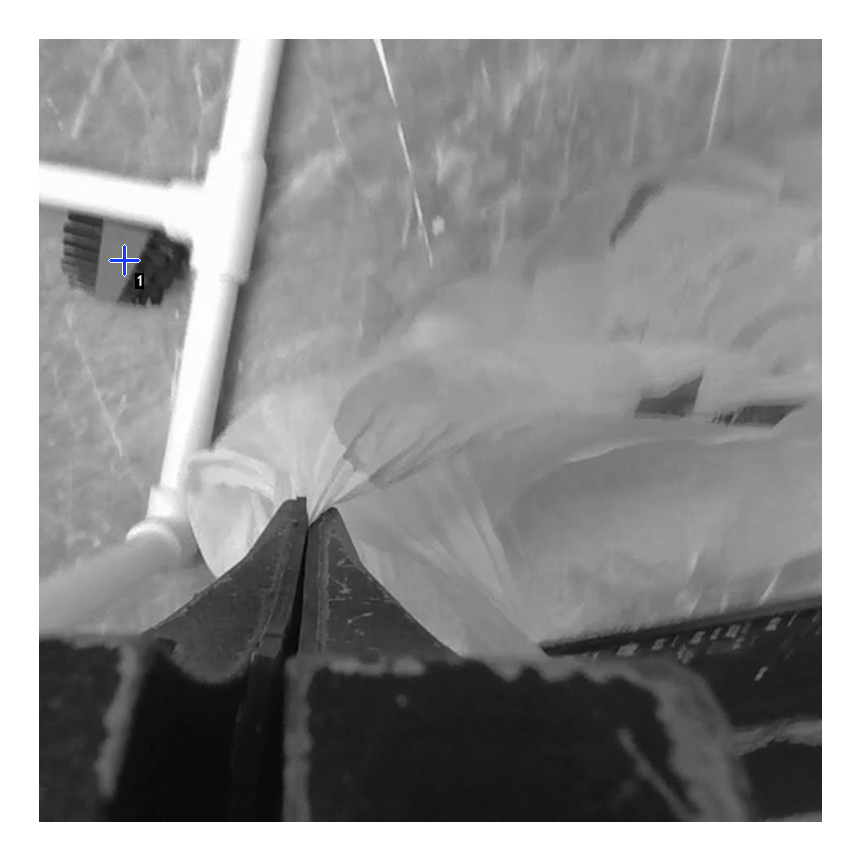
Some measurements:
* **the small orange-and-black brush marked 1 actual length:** 3.0 inches
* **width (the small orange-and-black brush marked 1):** 1.8 inches
